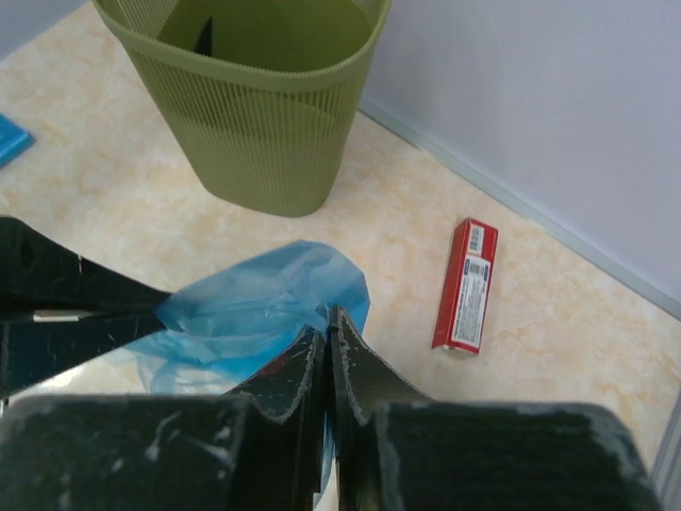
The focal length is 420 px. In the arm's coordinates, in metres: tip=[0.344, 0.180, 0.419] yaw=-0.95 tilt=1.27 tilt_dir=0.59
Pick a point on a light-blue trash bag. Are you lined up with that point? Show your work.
Light-blue trash bag: at (230, 322)
Where the gripper would land, going straight down: (299, 399)
Gap right in the picture ≈ -0.041 m
Gap up in the picture ≈ 0.007 m
Picture right, in the arm's axes = (cos(yaw), sin(yaw)) = (cos(-0.95), sin(-0.95)) = (0.582, -0.813)
Picture up, in the arm's axes = (-sin(yaw), cos(yaw)) = (0.813, 0.582)
Move = gap right × picture right + gap up × picture up = -0.041 × (0.582, -0.813) + 0.007 × (0.813, 0.582) = (-0.018, 0.037) m
Target = tip + move = (0.344, 0.180) + (-0.018, 0.037) = (0.326, 0.217) m
Length of the move = √((-0.018)² + 0.037²) = 0.041 m
Lined up (within 0.02 m)? 0.041 ≥ 0.02, so no
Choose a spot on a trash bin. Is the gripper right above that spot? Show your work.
Trash bin: at (253, 82)
Where the gripper would land, going straight down: (299, 399)
Gap right in the picture ≈ -0.052 m
Gap up in the picture ≈ 0.212 m
Picture right, in the arm's axes = (cos(yaw), sin(yaw)) = (cos(-0.95), sin(-0.95)) = (0.582, -0.813)
Picture up, in the arm's axes = (-sin(yaw), cos(yaw)) = (0.813, 0.582)
Move = gap right × picture right + gap up × picture up = -0.052 × (0.582, -0.813) + 0.212 × (0.813, 0.582) = (0.142, 0.166) m
Target = tip + move = (0.344, 0.180) + (0.142, 0.166) = (0.486, 0.346) m
Length of the move = √(0.142² + 0.166²) = 0.218 m
Lined up (within 0.02 m)? 0.218 ≥ 0.02, so no
